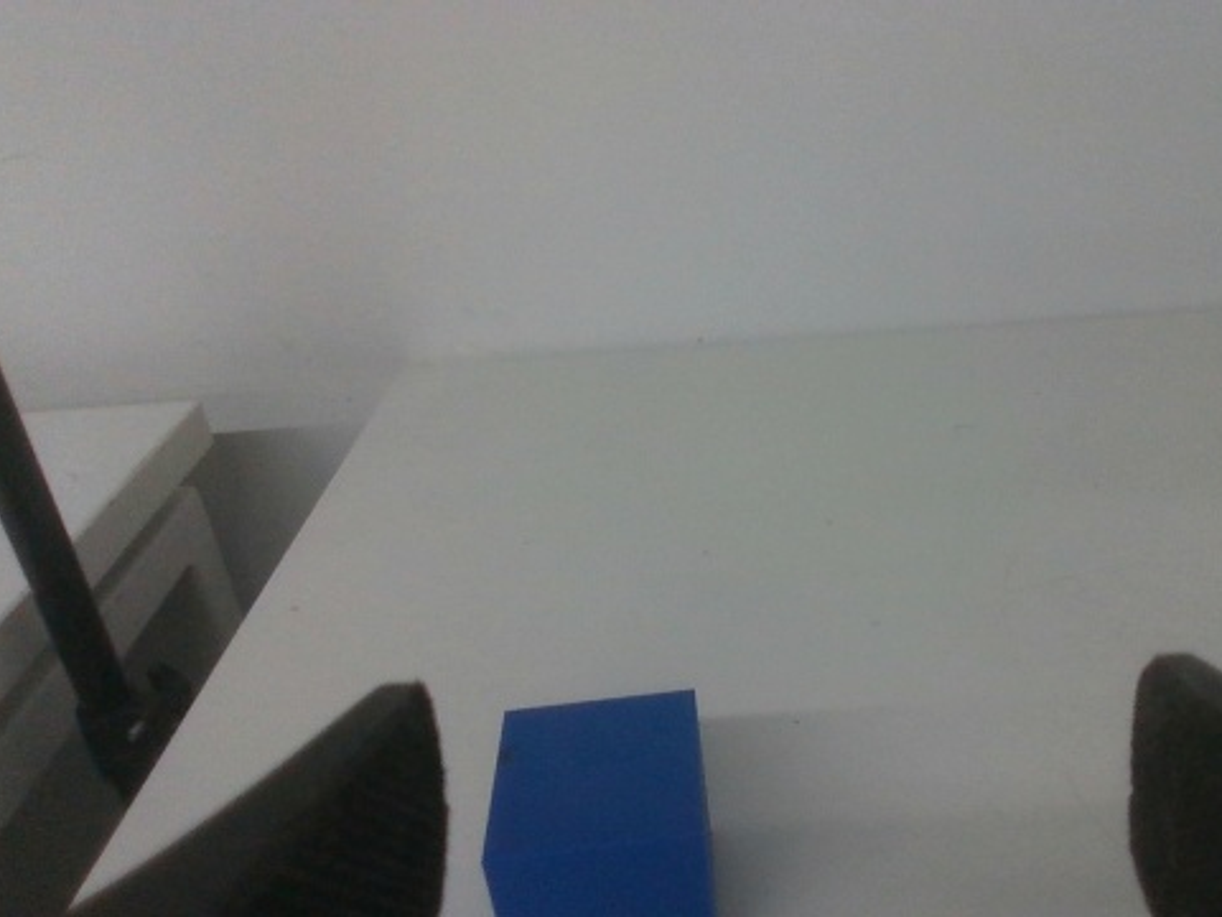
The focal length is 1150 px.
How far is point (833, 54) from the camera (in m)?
0.581
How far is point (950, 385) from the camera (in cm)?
59.3
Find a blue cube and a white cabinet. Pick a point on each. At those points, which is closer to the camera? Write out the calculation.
Blue cube: at (599, 803), depth ≈ 27.8 cm
White cabinet: at (128, 480), depth ≈ 55.9 cm
Depths: 27.8 < 55.9
Closer to the camera: blue cube
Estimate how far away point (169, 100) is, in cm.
59.3
